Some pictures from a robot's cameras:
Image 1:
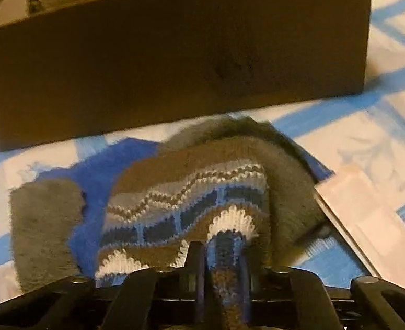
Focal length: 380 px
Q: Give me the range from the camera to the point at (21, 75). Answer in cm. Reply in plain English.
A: About 28.0 cm.
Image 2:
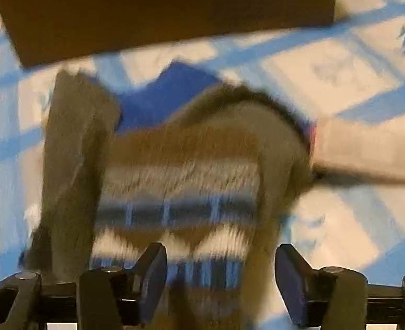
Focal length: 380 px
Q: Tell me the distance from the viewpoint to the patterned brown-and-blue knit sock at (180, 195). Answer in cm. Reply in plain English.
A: I'd estimate 17.2 cm.
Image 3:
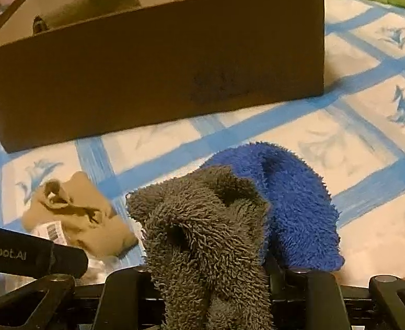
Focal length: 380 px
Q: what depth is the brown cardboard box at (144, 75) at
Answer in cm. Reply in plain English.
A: Maybe 34.0 cm.
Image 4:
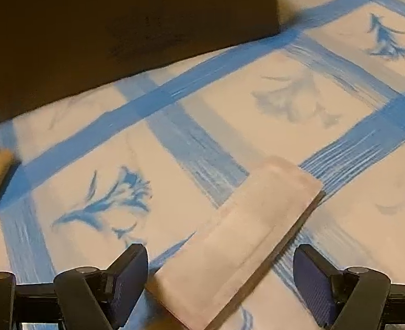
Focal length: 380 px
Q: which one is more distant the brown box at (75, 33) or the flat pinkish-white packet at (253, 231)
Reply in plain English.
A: It would be the brown box.
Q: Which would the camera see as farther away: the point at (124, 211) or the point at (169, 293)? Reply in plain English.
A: I'd go with the point at (124, 211).
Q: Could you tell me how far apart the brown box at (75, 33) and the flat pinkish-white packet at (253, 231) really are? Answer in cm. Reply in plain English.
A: The distance is about 18.7 cm.
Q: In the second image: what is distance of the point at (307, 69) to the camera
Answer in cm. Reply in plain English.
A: Roughly 33.0 cm from the viewpoint.
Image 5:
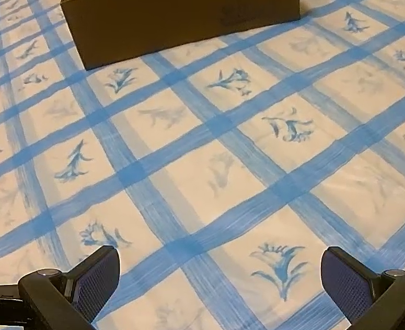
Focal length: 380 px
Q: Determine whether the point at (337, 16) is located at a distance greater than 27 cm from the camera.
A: yes
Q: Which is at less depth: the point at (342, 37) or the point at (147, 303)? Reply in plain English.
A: The point at (147, 303) is closer.
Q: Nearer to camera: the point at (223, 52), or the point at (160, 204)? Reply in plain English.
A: The point at (160, 204) is nearer.
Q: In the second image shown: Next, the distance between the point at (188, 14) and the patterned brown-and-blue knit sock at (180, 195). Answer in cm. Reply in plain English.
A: The distance is about 24.3 cm.
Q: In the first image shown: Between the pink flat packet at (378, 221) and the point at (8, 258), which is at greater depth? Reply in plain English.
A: The point at (8, 258) is the farther one.
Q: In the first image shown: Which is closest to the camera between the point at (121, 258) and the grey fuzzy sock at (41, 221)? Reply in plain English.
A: The point at (121, 258) is the nearer one.
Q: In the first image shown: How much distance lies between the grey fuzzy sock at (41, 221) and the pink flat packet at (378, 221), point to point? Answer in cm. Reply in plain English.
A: Somewhere around 19.4 cm.
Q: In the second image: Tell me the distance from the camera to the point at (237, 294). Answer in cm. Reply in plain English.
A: About 14.8 cm from the camera.
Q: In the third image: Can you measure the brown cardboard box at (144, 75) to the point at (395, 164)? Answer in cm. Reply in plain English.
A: I'd say 22.7 cm.
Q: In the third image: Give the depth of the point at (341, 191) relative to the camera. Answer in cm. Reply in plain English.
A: The point at (341, 191) sits about 27.7 cm away.
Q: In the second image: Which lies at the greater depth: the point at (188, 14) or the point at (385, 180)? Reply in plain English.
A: The point at (188, 14).
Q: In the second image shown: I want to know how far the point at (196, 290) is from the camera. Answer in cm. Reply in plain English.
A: Depth: 15.2 cm.
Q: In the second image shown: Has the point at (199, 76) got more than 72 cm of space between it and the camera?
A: no
